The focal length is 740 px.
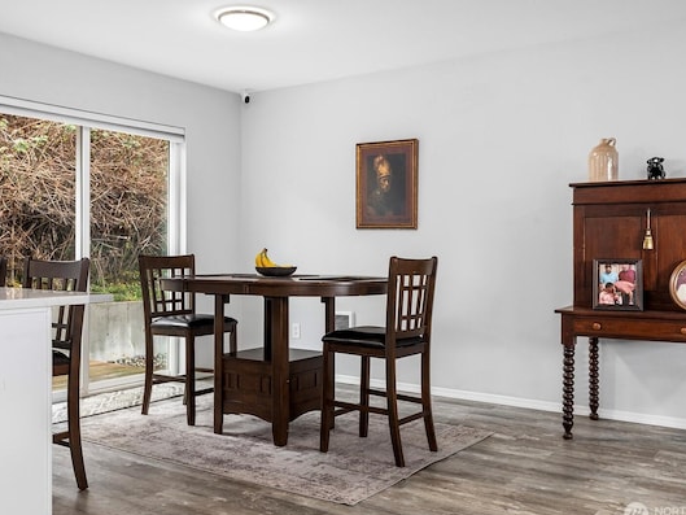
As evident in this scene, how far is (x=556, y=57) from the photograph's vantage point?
4.51 m

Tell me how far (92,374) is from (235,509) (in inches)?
98.6

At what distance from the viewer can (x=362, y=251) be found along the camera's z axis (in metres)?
5.34

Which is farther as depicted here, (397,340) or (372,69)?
(372,69)

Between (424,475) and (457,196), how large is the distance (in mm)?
2217

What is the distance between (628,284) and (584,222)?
0.44m

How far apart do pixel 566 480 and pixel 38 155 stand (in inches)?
142

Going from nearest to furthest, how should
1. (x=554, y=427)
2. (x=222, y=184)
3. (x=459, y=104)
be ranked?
(x=554, y=427) < (x=459, y=104) < (x=222, y=184)

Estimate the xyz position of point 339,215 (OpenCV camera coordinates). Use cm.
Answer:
(-3, -31, 544)

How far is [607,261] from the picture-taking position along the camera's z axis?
3896 millimetres

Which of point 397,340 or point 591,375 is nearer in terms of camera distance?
point 397,340

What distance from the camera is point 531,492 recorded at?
298cm

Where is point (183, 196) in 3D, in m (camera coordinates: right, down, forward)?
(-1.20, -0.46, 5.53)

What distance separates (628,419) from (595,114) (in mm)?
1776

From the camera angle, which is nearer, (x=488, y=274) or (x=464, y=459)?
(x=464, y=459)

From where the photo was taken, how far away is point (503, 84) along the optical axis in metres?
4.71

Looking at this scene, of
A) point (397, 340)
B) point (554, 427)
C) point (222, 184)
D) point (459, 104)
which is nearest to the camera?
point (397, 340)

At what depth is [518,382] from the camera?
4677mm

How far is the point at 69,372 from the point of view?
2.85 m

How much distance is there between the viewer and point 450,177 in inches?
194

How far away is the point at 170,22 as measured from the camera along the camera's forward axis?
4.08 m

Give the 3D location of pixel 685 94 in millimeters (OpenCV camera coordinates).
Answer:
(1889, -902, 4112)

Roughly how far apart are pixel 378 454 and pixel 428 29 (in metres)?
2.37
